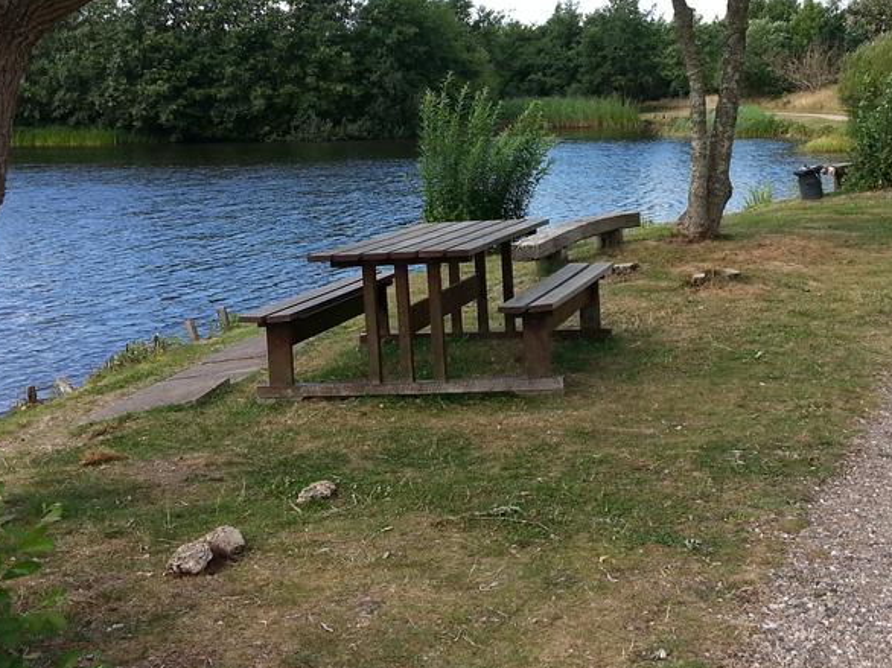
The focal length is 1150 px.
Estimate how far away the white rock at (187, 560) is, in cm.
378.9
